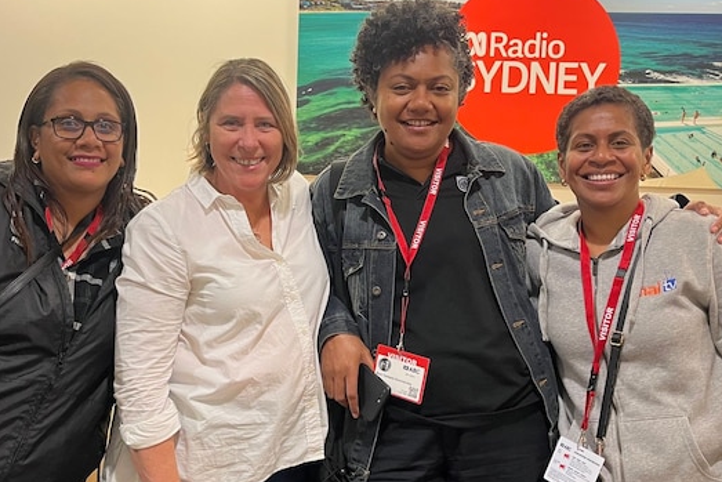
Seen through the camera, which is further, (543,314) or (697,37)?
(697,37)

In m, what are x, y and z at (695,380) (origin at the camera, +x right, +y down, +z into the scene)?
(0.67, 0.28, 1.59)

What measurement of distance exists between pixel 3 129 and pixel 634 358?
3.76 meters

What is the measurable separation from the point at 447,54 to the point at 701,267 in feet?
2.35

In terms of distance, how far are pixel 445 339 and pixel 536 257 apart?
0.31 meters

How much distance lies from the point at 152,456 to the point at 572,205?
3.69 feet

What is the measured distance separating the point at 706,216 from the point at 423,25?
0.74m

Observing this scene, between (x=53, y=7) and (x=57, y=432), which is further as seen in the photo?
(x=53, y=7)

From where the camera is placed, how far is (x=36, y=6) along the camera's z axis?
13.6ft

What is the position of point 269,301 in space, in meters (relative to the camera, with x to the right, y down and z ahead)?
(-0.19, 0.13, 1.61)

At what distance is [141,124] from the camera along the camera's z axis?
166 inches

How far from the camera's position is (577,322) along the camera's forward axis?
5.47ft

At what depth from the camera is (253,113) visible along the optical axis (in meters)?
1.64

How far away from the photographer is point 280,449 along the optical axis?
165 cm

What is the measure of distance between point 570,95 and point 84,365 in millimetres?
3268

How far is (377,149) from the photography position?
188 cm

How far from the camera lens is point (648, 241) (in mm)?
1677

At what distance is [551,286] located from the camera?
1.74m

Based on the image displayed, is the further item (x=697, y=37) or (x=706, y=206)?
(x=697, y=37)

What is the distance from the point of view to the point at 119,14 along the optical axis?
163 inches

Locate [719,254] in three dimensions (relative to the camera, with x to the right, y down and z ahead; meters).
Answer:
(0.73, 0.03, 1.64)
